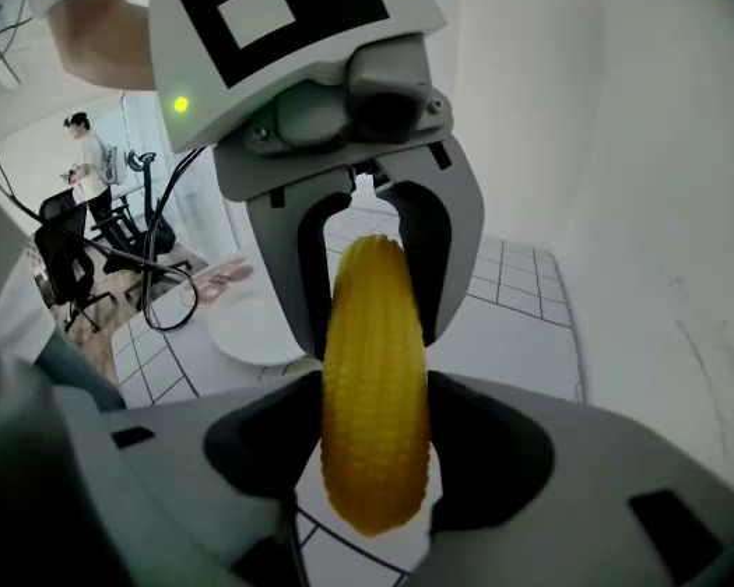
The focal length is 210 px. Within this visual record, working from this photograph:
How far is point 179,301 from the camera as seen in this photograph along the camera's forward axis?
0.286m

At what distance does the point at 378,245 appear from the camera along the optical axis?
108 mm

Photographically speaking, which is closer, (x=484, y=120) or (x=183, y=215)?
(x=484, y=120)

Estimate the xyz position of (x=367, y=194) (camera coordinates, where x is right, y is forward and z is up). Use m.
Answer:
(-0.001, 0.528, 0.265)

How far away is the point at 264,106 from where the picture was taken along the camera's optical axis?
2.76 inches

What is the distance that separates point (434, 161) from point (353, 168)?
0.043 metres

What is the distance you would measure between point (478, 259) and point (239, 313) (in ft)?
1.270

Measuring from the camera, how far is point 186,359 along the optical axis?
20.8 cm

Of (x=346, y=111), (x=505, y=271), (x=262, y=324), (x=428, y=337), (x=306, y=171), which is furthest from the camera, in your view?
(x=505, y=271)

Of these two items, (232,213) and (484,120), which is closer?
(484,120)

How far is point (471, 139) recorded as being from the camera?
12.66 inches

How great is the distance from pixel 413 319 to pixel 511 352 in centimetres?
19.7

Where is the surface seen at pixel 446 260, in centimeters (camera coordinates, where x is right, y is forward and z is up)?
(4.5, 11.2, 1.8)

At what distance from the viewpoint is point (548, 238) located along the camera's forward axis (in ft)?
1.124

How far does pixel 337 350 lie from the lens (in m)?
0.078

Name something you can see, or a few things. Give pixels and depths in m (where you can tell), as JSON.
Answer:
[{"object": "white plate", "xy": [257, 324], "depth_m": 0.247}, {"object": "person", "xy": [78, 148]}, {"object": "corn cob", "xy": [373, 378], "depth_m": 0.067}, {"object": "black cable", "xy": [175, 294]}]

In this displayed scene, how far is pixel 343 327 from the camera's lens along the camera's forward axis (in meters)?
0.083
